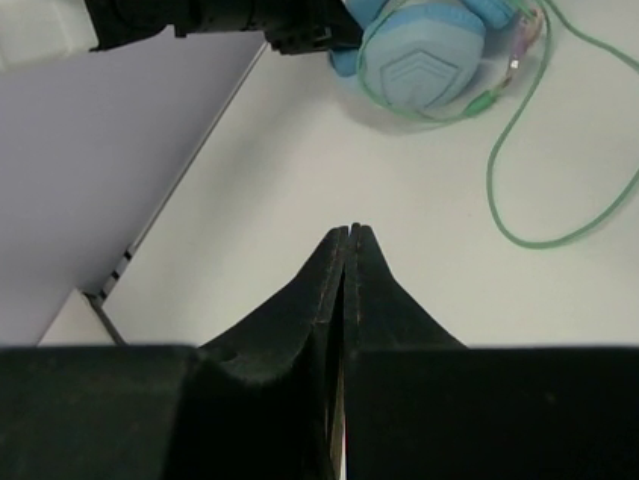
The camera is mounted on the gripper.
### depth of the headphones at [423, 52]
Give it in cm.
49.4

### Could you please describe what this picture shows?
A black gripper points over a white surface towards a rounded light blue object with a thin green cord, while another black robotic-looking part reaches in from the top left.

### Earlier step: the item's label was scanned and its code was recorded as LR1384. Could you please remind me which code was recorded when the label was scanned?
LR1384

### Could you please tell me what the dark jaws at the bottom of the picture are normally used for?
They are used for gripping and picking up objects.

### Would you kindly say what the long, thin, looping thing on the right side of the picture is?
A green cord

### Would you say the headphones at [423, 52] is left or right of the gripper?
right

